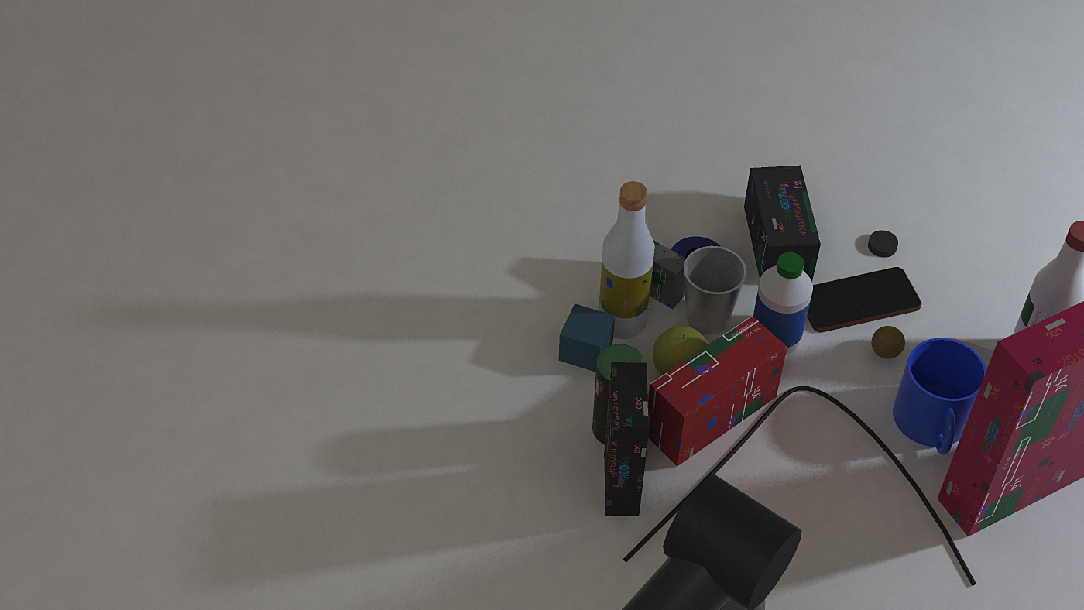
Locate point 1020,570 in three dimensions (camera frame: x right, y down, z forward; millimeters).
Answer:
(524, 291, 1763)

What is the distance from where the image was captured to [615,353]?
1775 mm

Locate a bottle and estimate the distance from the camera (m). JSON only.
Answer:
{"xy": [784, 299], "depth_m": 1.867}

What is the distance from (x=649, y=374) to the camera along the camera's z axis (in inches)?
75.75

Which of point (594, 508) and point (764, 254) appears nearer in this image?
point (594, 508)

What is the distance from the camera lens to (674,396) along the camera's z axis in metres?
1.78

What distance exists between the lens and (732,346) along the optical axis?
1.83 m

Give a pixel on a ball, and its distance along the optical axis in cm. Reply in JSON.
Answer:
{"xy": [888, 342], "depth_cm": 191.5}

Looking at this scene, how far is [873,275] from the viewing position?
2015mm

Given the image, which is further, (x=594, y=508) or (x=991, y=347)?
(x=991, y=347)

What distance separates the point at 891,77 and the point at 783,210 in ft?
1.26

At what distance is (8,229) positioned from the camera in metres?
2.05

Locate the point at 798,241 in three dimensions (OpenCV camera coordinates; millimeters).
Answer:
(313, -78, 1962)

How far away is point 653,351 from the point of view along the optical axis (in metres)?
1.90

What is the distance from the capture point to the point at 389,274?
201.6 cm

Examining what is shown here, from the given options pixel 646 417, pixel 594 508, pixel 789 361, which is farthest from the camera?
pixel 789 361

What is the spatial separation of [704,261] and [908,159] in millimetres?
390

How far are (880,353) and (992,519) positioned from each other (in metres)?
0.25

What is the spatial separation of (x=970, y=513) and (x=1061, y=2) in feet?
3.10
